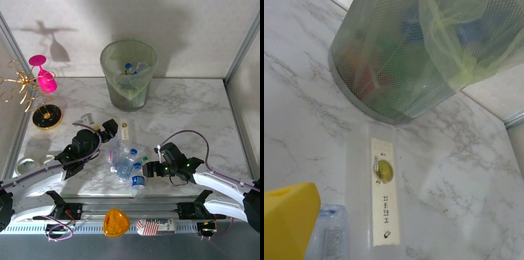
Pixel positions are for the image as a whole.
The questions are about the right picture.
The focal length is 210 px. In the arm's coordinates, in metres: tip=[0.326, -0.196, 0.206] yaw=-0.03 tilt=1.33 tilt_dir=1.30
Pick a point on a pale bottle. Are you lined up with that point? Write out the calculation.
Pale bottle: pixel (383, 201)
Spot straight below the gripper: (287, 253)
Error right in the picture ≈ 0.062 m
Error up in the picture ≈ 0.054 m
Picture right, in the arm's axes = (cos(yaw), sin(yaw)) = (cos(-0.03), sin(-0.03)) = (1.000, -0.030)
Picture up, in the arm's axes = (-sin(yaw), cos(yaw)) = (0.030, 1.000)
Move = error right × picture right + error up × picture up = 0.062 × (1.000, -0.030) + 0.054 × (0.030, 1.000) = (0.064, 0.052) m
Goal = tip + move = (0.326, -0.196) + (0.064, 0.052) = (0.390, -0.144) m
Distance to move = √(0.064² + 0.052²) = 0.082 m
Lined up (within 0.02 m)? 0.082 ≥ 0.02, so no
